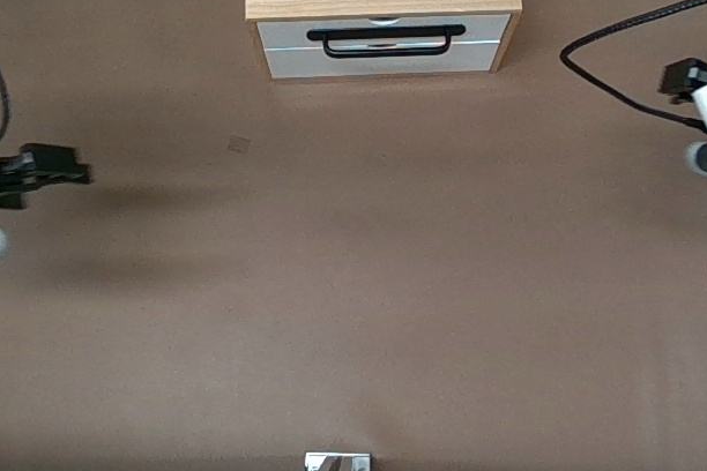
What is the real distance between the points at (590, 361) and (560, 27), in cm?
49.9
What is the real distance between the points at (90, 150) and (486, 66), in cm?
59.6
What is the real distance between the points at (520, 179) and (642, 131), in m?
0.200
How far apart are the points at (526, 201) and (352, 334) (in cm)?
31.0
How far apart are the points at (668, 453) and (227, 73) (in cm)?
80.0
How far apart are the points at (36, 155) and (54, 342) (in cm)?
42.7
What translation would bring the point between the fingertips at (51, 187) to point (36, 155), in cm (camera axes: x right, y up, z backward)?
2.8, 3.8, 10.6
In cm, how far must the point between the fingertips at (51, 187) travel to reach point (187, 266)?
28.9
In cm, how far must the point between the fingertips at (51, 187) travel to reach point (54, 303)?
30.4
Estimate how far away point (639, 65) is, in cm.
114.6
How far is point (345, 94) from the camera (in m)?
1.141
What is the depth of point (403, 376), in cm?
100.2
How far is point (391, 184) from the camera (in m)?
1.093
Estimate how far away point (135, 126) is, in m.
1.116
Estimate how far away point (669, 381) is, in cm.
99.5
